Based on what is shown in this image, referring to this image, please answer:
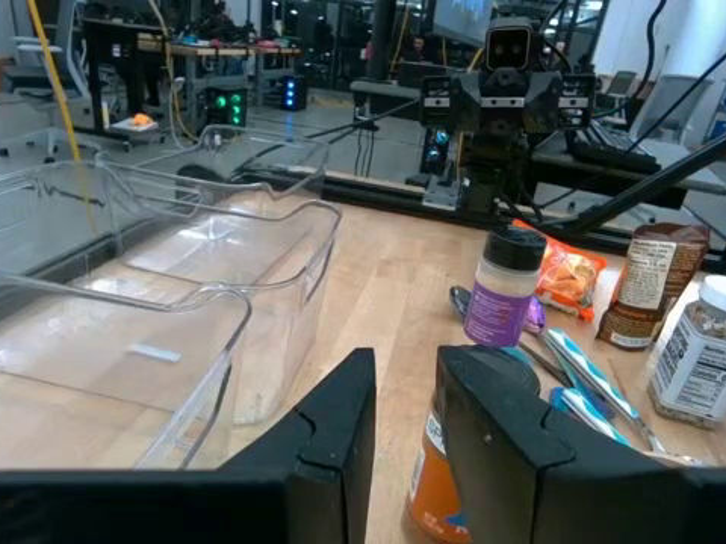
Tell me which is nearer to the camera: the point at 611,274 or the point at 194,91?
the point at 611,274

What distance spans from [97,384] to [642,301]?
1.475 ft

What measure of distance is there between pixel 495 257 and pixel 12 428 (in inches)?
12.98

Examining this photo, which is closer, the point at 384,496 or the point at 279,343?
the point at 384,496

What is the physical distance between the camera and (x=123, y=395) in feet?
1.052

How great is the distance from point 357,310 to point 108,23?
4.041 m

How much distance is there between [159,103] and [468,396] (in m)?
4.885

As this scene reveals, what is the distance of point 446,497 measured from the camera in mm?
223

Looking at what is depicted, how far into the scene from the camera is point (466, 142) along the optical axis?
68.8 cm

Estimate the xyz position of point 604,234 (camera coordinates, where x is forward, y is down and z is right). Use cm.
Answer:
(70.8, -5.3, 34.7)

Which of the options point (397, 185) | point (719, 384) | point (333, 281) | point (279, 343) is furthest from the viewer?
point (397, 185)

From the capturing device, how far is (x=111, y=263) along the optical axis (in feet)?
1.576

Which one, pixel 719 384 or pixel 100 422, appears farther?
pixel 719 384

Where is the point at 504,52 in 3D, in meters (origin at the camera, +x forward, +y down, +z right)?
(0.540, -0.242, 0.155)

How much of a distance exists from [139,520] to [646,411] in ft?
1.382

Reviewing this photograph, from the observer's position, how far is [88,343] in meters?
0.364

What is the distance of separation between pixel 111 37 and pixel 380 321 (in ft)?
13.401

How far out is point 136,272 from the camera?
473 mm

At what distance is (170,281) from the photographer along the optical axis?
46.6cm

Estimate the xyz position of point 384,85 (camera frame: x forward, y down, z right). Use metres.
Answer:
(1.127, -0.428, 0.050)

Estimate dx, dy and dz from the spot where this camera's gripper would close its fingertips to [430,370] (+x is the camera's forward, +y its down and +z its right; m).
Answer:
(0.277, 0.058, 0.044)

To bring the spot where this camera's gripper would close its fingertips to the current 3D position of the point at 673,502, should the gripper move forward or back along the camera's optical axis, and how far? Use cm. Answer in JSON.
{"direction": "back", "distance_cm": 7.3}

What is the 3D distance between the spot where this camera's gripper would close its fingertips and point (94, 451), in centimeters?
24.5

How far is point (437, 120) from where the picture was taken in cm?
55.5

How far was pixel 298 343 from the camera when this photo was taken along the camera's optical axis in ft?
1.148

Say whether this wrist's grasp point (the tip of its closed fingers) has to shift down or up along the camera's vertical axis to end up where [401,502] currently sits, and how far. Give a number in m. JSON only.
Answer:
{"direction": "down", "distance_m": 0.107}

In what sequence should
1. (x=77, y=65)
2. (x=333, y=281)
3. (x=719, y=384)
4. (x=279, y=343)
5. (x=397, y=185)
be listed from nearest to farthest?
1. (x=279, y=343)
2. (x=719, y=384)
3. (x=333, y=281)
4. (x=397, y=185)
5. (x=77, y=65)
